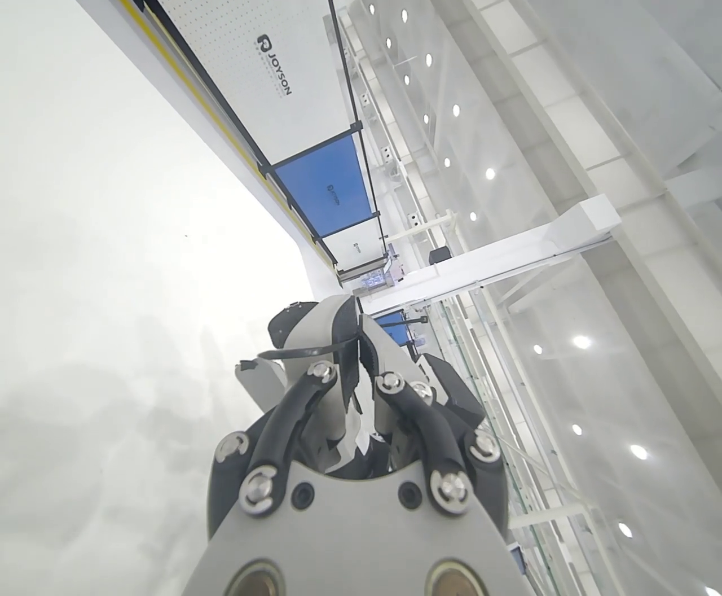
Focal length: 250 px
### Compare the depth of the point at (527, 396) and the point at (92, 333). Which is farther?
point at (527, 396)

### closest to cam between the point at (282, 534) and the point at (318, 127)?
point at (282, 534)

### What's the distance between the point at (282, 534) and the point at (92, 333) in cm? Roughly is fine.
20

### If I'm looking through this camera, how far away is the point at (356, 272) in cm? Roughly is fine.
353

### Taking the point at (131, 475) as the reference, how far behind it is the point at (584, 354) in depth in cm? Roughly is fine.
311

